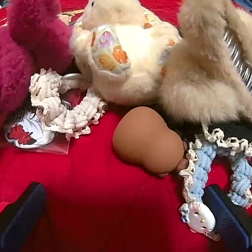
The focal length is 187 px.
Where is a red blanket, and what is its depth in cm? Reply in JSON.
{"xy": [93, 170], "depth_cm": 11.1}
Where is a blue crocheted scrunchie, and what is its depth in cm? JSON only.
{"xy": [202, 161], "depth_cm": 9.7}
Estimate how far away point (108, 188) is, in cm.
10.5
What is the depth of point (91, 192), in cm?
10.2
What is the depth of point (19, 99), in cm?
10.9
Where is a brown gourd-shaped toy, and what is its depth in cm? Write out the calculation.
Position in the image: (148, 144)
Opposite edges: (121, 118), (175, 173)
Size in pixels = √((175 - 121)² + (173 - 118)²) = 77 px
Actual size ≈ 4.5 cm
Depth = focal length × actual size / size in pixels = 187 × 4.5 / 77 = 10.9 cm
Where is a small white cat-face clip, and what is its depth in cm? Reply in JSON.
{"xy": [199, 217], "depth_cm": 8.3}
